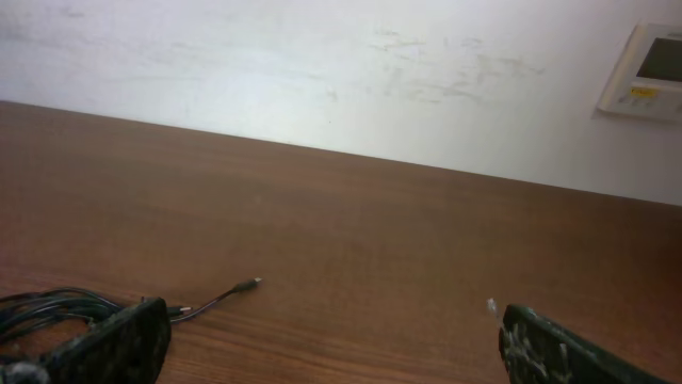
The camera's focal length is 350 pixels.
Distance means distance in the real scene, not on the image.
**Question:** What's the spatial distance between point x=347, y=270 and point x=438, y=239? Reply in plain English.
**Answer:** I get 13.4 cm.

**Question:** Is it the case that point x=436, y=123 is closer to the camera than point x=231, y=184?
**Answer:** nope

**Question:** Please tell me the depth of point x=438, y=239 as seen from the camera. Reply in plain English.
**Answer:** 42.9 cm.

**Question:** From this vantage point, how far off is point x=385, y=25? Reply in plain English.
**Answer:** About 52.9 cm.

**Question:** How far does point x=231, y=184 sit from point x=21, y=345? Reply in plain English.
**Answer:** About 28.0 cm, straight-line.

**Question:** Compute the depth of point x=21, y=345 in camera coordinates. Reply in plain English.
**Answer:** 25.3 cm.

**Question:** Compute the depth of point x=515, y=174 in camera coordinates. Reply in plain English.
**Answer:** It's roughly 61.4 cm from the lens.

